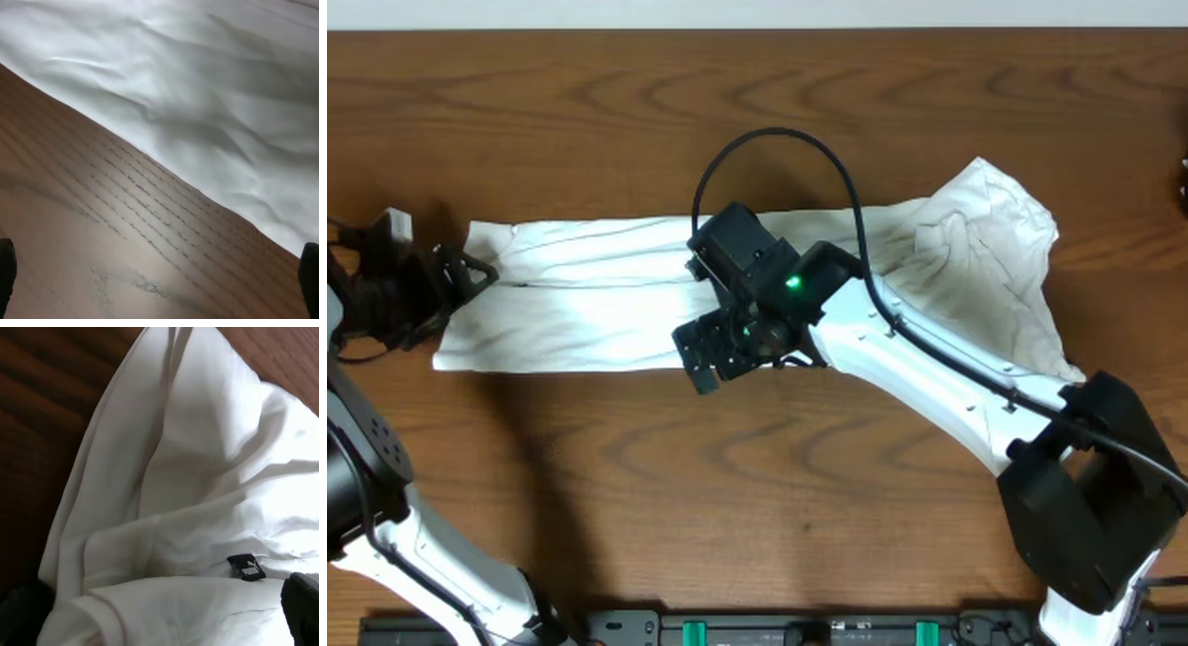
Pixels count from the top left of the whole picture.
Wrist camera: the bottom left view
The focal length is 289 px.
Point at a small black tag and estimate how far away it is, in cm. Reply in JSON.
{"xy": [244, 566], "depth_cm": 13.3}
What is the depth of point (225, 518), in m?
0.12
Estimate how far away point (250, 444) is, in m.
0.13
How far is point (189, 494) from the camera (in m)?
0.12
